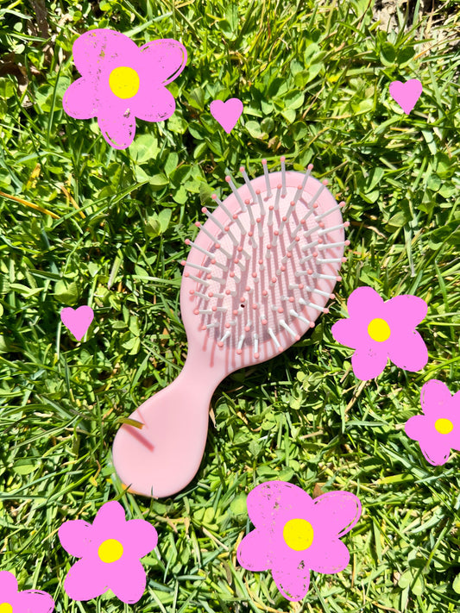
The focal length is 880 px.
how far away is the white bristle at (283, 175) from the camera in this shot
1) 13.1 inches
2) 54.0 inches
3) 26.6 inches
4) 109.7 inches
1
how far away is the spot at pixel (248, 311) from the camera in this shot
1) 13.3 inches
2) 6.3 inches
1
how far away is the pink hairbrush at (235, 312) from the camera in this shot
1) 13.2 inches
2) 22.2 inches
1
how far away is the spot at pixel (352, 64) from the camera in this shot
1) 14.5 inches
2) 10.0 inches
1
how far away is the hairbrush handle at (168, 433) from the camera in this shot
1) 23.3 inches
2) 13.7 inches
2
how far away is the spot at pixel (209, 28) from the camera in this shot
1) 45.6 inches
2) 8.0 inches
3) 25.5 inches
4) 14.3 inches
4
